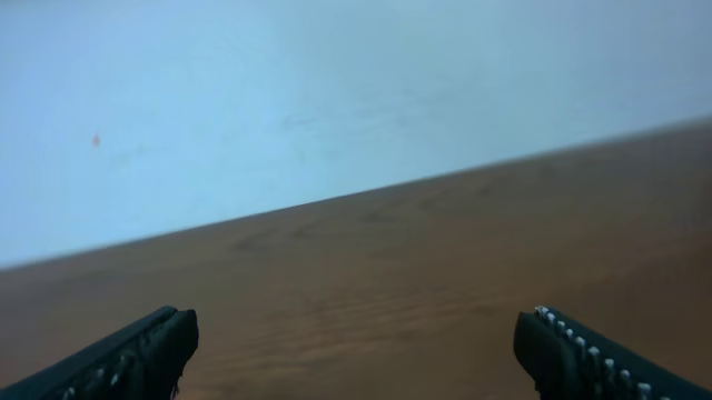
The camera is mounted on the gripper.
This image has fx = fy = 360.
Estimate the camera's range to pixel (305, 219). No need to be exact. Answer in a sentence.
Pixel (305, 219) is at a depth of 59 centimeters.
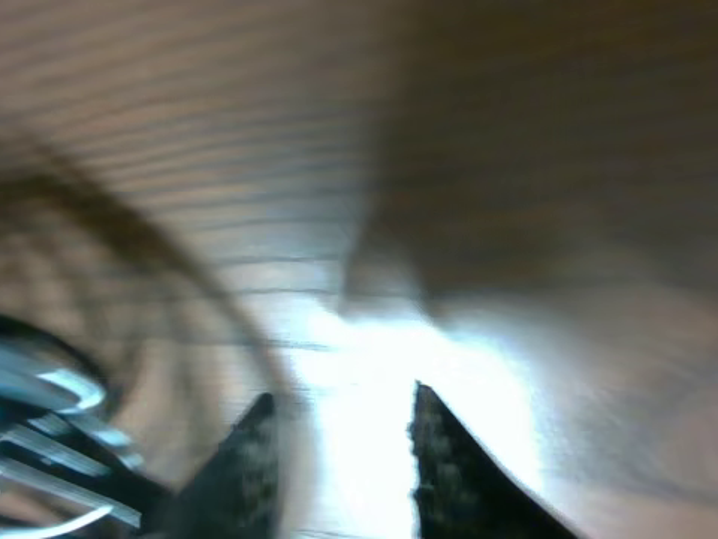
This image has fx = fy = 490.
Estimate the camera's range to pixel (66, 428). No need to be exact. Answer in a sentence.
Pixel (66, 428) is at a depth of 14 centimeters.
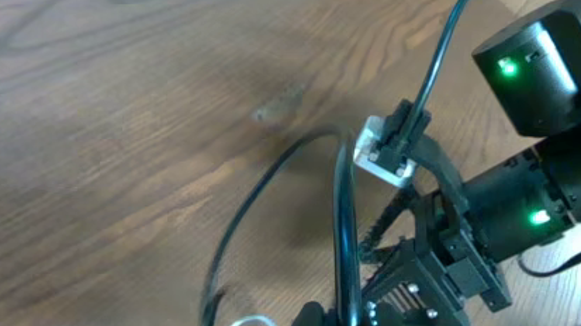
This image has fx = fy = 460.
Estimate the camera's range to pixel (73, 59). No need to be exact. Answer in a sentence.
Pixel (73, 59) is at a depth of 49 centimeters.
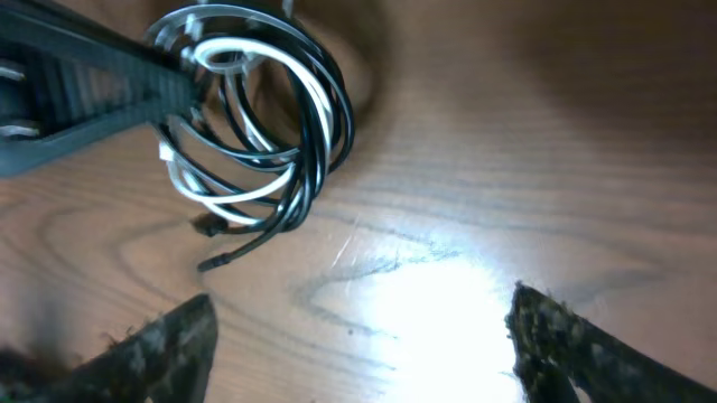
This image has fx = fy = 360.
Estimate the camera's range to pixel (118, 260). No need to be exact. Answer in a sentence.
Pixel (118, 260) is at a depth of 31 centimeters.
